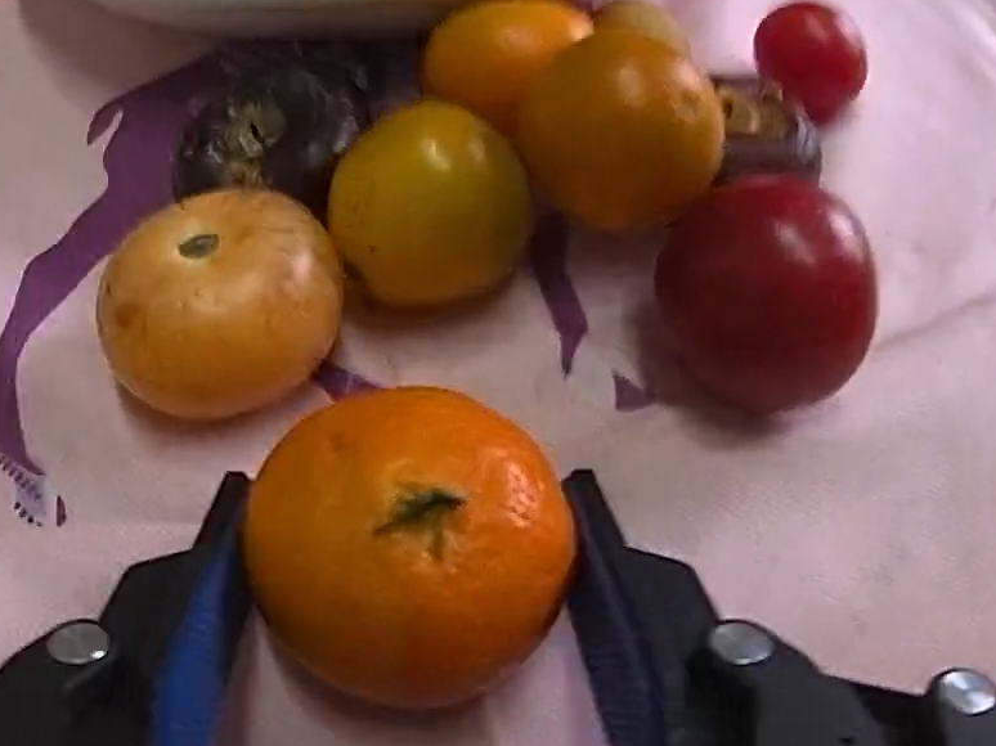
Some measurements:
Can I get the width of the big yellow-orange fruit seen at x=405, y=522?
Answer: 4 centimeters
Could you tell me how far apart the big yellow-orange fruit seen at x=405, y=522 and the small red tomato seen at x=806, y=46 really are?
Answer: 15 centimeters
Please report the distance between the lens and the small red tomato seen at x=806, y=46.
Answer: 17 centimeters
